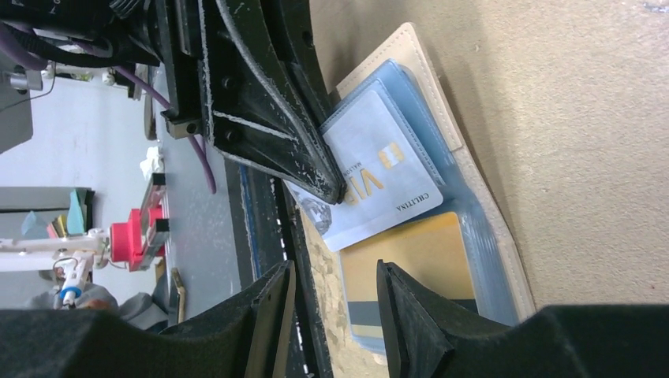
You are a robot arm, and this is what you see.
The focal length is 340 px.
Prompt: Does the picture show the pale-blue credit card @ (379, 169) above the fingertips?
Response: Yes.

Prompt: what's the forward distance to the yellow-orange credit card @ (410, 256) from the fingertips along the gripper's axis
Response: 1.7 centimetres in the pointing direction.

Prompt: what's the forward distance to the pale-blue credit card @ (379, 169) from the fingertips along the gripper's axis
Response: 3.3 centimetres in the pointing direction.

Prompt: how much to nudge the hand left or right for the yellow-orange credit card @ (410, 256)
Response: About 3.6 centimetres to the right.

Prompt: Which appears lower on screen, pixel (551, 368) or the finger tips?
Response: Pixel (551, 368) is lower in the shot.

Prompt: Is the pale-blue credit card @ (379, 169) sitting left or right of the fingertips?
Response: Right!

